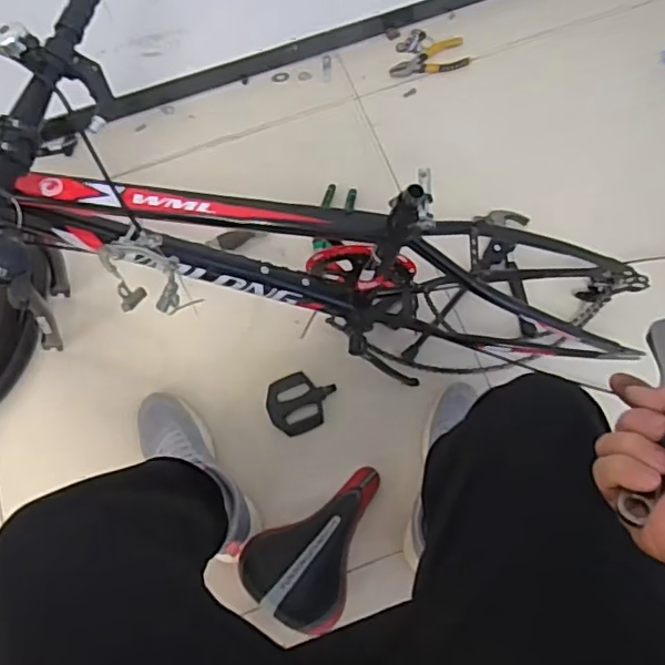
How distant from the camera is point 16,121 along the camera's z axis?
0.565 meters

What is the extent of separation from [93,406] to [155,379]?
114mm

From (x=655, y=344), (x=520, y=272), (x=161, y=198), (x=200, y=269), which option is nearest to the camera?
(x=655, y=344)

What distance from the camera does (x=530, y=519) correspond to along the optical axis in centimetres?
45.5

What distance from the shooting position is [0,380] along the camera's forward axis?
103.0 centimetres

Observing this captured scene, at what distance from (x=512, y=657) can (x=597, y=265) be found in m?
0.642

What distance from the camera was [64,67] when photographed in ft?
2.011

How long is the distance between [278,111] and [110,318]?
509mm

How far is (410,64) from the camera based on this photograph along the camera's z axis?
46.69 inches

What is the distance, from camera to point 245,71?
3.874ft

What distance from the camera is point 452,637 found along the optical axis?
462mm

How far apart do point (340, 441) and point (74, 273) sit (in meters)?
0.544

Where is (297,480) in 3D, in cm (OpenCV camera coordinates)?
(-5.5, 23.4, 100.5)

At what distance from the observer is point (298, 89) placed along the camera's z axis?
1209 millimetres

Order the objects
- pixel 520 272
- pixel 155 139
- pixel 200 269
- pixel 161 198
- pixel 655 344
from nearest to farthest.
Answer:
pixel 655 344 < pixel 161 198 < pixel 200 269 < pixel 520 272 < pixel 155 139

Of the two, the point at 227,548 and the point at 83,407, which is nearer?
the point at 227,548

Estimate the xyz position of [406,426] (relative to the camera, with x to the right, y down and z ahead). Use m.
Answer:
(0.117, 0.147, 0.991)

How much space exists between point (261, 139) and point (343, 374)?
0.437m

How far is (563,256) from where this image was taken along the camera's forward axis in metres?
0.963

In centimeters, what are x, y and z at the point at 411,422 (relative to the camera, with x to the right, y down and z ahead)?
(12.5, 14.1, 98.9)

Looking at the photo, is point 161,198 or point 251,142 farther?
point 251,142

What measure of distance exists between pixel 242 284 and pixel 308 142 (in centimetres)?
38.9

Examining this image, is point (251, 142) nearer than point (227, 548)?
No
